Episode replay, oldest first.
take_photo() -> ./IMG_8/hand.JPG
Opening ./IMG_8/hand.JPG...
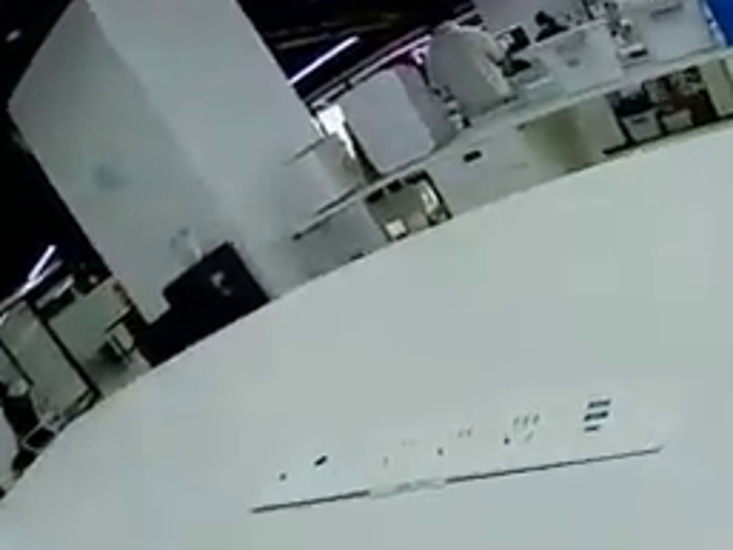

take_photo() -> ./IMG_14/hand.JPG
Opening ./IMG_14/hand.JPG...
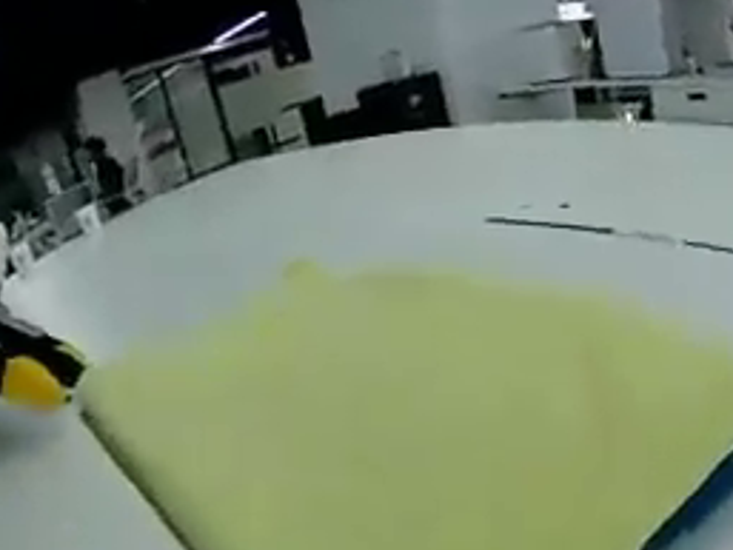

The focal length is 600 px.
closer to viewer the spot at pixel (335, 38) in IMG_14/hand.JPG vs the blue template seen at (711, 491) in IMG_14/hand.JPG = the blue template seen at (711, 491) in IMG_14/hand.JPG
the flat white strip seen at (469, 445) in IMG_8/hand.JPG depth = 0.317 m
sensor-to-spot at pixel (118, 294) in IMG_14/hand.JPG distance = 0.646 m
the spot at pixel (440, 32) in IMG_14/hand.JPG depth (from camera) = 2.772 m
